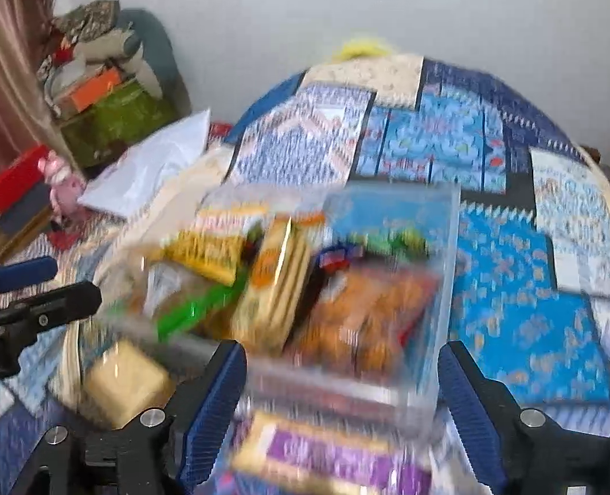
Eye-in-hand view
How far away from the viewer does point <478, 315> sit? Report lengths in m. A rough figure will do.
It's 0.24 m away.

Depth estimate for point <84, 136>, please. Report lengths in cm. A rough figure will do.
Roughly 136 cm.

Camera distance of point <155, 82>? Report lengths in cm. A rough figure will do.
Estimated at 139 cm.

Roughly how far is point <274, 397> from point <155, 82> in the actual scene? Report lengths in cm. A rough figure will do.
My estimate is 159 cm.

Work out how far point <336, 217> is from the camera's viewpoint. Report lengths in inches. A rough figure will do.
Approximately 14 in.

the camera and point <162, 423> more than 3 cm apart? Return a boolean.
true

